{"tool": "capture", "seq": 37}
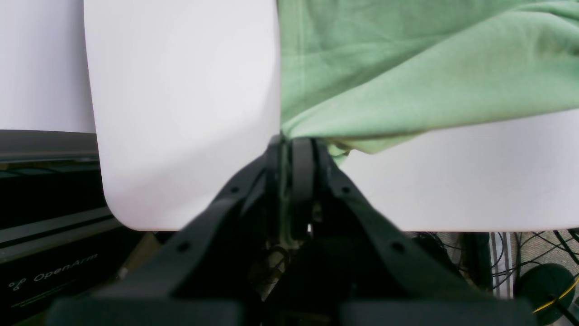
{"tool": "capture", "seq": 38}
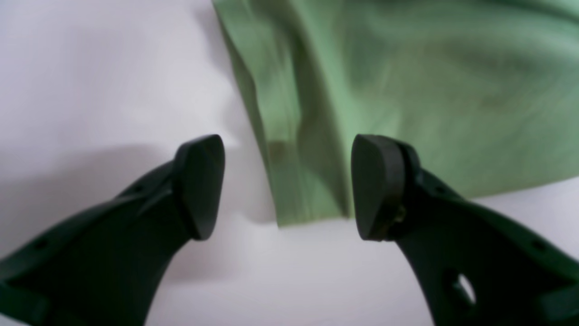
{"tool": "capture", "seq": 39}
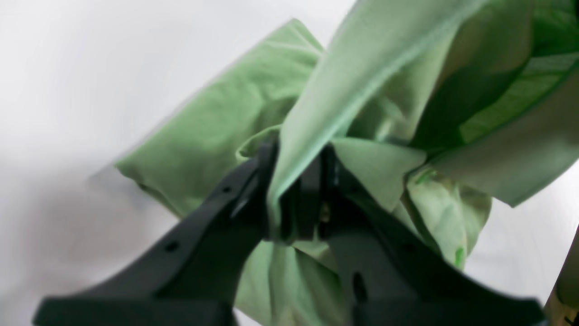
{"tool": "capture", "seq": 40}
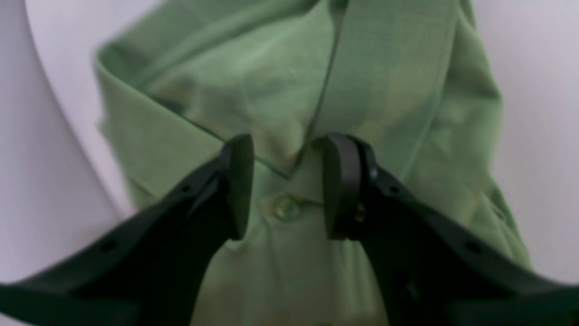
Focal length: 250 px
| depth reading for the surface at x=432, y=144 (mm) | 119 |
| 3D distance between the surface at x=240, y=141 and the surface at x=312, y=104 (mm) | 44 |
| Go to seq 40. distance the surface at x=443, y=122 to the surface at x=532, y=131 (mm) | 48 |
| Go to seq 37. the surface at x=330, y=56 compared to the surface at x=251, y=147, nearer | surface at x=330, y=56 |
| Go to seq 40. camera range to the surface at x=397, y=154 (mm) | 121 |
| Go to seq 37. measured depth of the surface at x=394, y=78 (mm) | 161 |
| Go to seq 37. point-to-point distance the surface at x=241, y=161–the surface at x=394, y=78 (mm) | 149 |
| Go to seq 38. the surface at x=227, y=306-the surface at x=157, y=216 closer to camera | surface at x=157, y=216 |
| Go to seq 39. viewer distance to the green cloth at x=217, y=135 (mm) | 164 |
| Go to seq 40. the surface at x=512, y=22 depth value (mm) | 115 |
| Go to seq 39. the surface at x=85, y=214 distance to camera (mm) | 152 |
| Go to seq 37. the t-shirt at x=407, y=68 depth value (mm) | 160 |
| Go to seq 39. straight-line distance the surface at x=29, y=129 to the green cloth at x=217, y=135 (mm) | 115 |
